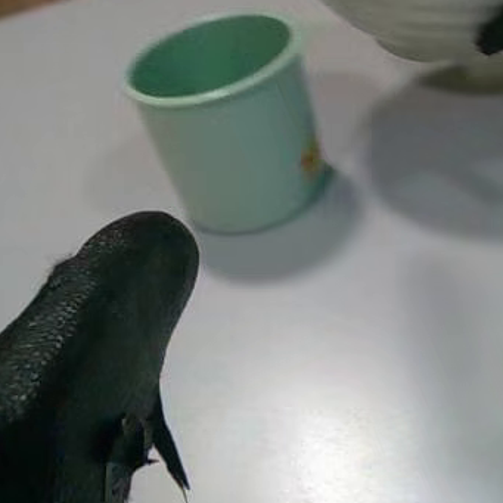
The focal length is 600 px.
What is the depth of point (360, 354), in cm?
24.1
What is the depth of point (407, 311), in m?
0.25
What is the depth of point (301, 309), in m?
0.26
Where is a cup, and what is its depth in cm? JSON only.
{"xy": [238, 136], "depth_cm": 25.2}
